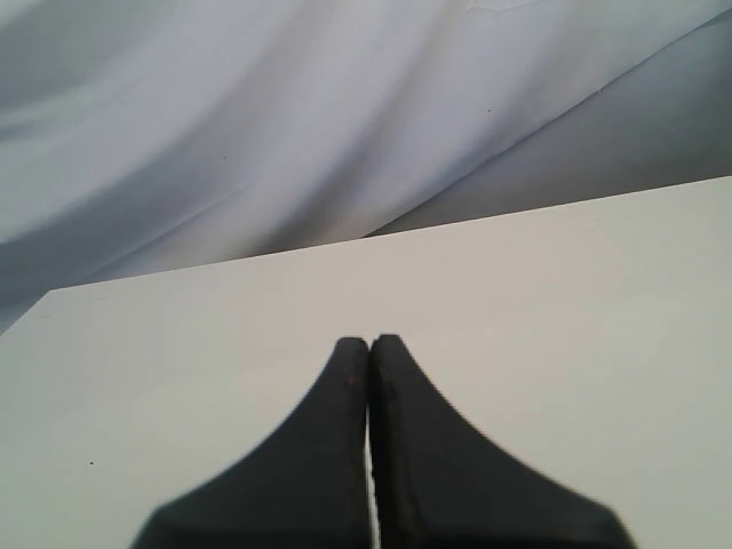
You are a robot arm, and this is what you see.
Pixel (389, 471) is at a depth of 7.8 centimeters.
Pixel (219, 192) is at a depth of 96.6 centimeters.
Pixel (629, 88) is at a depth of 91.1 centimeters.
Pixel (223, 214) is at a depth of 97.8 centimeters.
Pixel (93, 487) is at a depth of 42.3 centimeters.
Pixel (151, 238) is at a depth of 101.1 centimeters.
